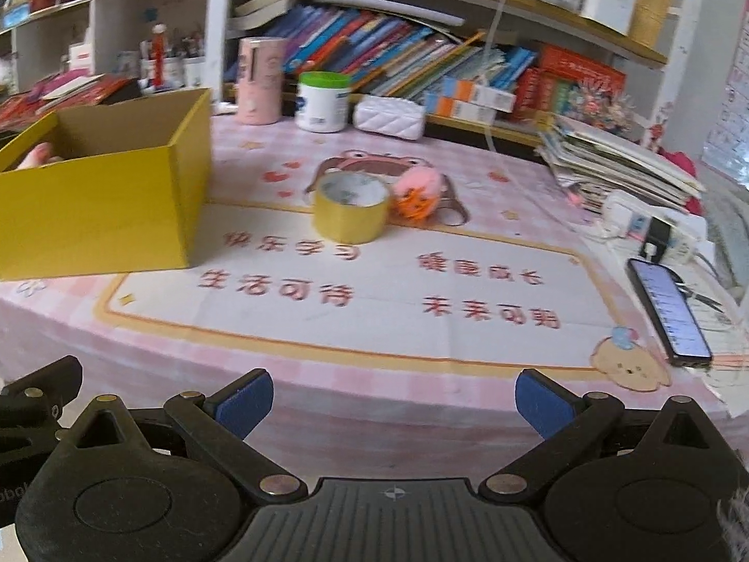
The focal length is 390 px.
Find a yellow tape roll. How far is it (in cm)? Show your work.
Location: (341, 190)
Opposite edges: (313, 205), (388, 210)
Apparent span = sqrt((388 - 313)^2 + (210 - 205)^2) = 75 px
Physical span: about 7.5 cm
Distance from the camera = focal length * physical span / apparent span = 390 * 7.5 / 75 = 39.0 cm
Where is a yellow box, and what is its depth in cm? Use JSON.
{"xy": [120, 206], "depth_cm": 25.1}
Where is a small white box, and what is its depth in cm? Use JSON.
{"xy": [611, 6], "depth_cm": 50.3}
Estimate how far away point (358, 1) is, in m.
0.599
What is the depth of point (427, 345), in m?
0.298
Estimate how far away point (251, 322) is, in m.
0.282
